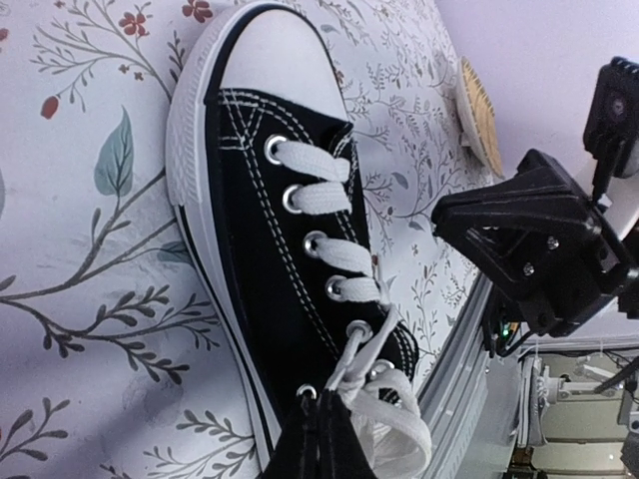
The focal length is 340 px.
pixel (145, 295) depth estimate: 103 millimeters
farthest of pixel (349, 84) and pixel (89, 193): pixel (349, 84)
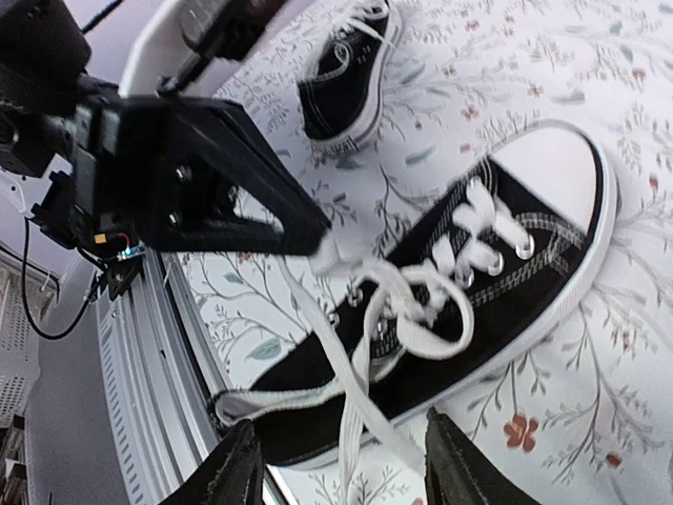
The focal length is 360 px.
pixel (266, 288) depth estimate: 267 millimeters
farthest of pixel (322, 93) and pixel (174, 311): pixel (174, 311)
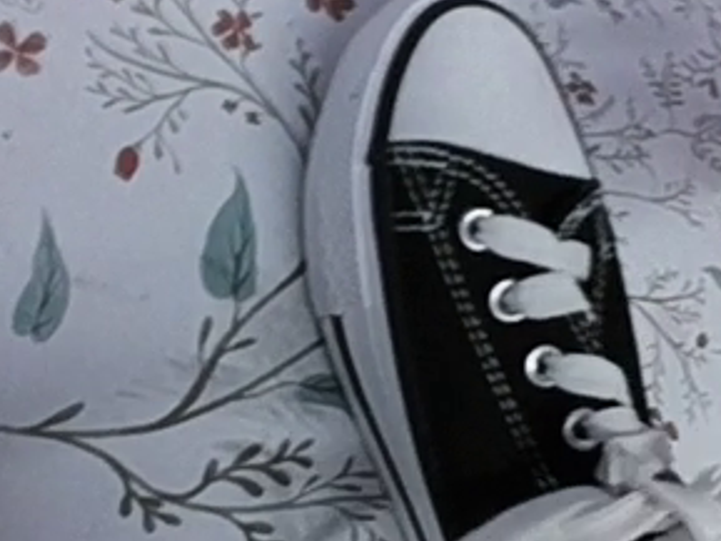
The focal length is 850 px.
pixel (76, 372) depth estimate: 163 millimeters
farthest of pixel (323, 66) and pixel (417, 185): pixel (323, 66)
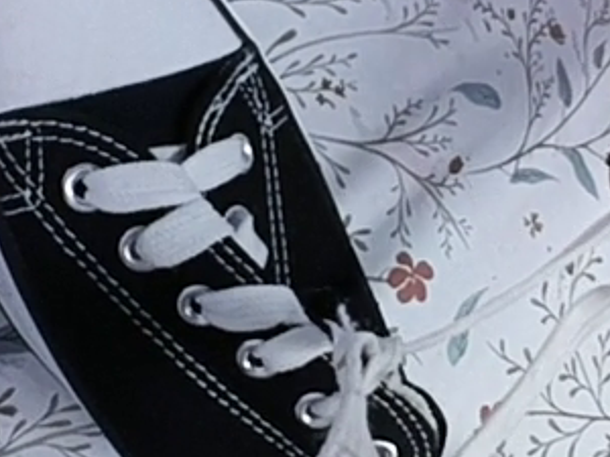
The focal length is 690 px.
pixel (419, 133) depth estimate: 239 millimeters
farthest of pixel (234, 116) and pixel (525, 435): pixel (525, 435)
